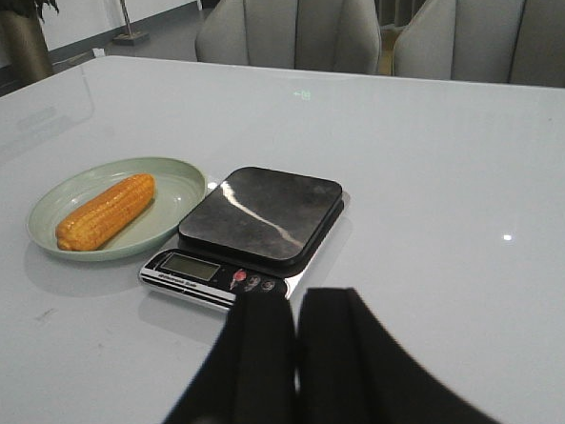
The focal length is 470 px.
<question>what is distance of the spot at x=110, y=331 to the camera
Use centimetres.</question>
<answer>Approximately 41.5 cm</answer>
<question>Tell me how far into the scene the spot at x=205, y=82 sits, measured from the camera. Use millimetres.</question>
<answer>Approximately 939 mm</answer>
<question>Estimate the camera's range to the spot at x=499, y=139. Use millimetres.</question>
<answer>Approximately 646 mm</answer>
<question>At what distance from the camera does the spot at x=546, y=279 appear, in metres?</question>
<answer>Approximately 0.426 m</answer>
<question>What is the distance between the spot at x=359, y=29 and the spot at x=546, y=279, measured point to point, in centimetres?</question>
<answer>Approximately 81.7 cm</answer>
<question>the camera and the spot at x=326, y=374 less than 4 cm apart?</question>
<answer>No</answer>
